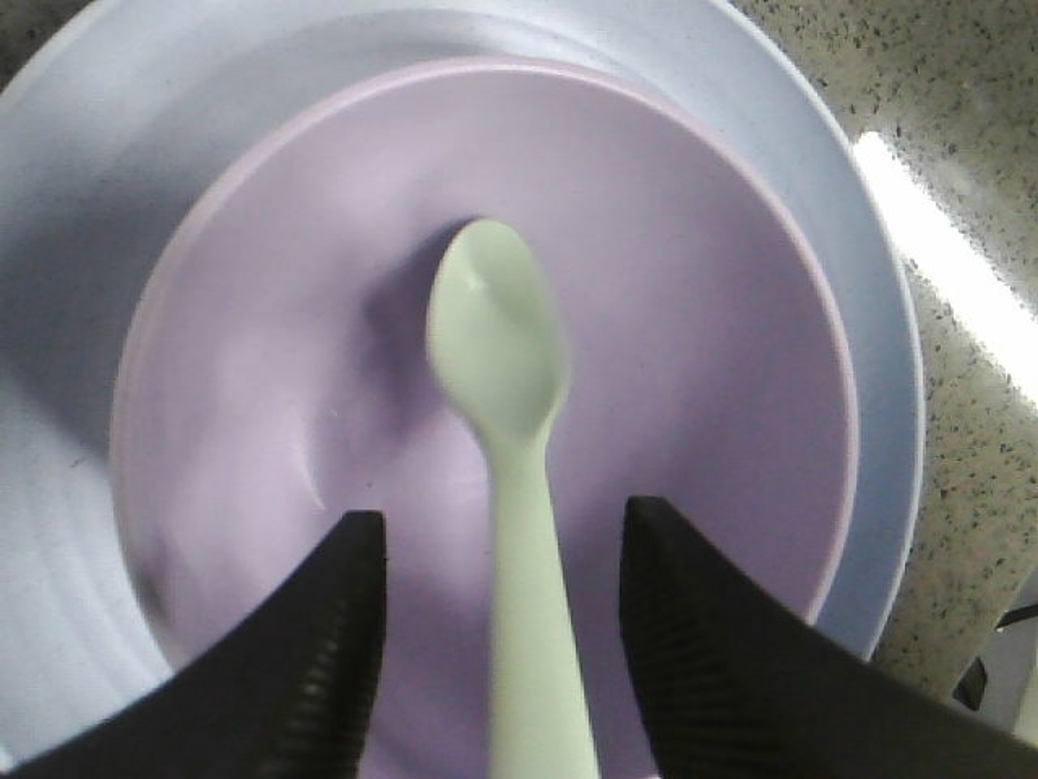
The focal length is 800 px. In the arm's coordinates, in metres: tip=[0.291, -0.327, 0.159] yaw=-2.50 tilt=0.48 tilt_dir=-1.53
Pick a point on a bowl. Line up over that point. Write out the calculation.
Bowl: pixel (699, 325)
Going straight down, the gripper lands at: (422, 496)
Error right in the image ~ 0.052 m
Error up in the image ~ 0.038 m
Image right, in the arm's axes = (cos(yaw), sin(yaw)) = (cos(-2.50), sin(-2.50)) = (-0.801, -0.598)
Image up, in the arm's axes = (-sin(yaw), cos(yaw)) = (0.598, -0.801)
Move = error right * image right + error up * image up = 0.052 * (-0.801, -0.598) + 0.038 * (0.598, -0.801) = (-0.019, -0.062) m
Target = tip + move = (0.291, -0.327) + (-0.019, -0.062) = (0.272, -0.389) m
Distance to move = sqrt((-0.019)**2 + (-0.062)**2) = 0.065 m
Lined up already (within 0.02 m)? 0.065 >= 0.02, so no
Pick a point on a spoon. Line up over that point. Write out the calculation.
Spoon: pixel (501, 359)
Going straight down, the gripper lands at: (422, 496)
Error right in the image ~ 0.010 m
Error up in the image ~ 0.030 m
Image right, in the arm's axes = (cos(yaw), sin(yaw)) = (cos(-2.50), sin(-2.50)) = (-0.801, -0.598)
Image up, in the arm's axes = (-sin(yaw), cos(yaw)) = (0.598, -0.801)
Move = error right * image right + error up * image up = 0.010 * (-0.801, -0.598) + 0.030 * (0.598, -0.801) = (0.010, -0.030) m
Target = tip + move = (0.291, -0.327) + (0.010, -0.030) = (0.301, -0.357) m
Distance to move = sqrt(0.010**2 + (-0.030)**2) = 0.032 m
Lined up already (within 0.02 m)? 0.032 >= 0.02, so no
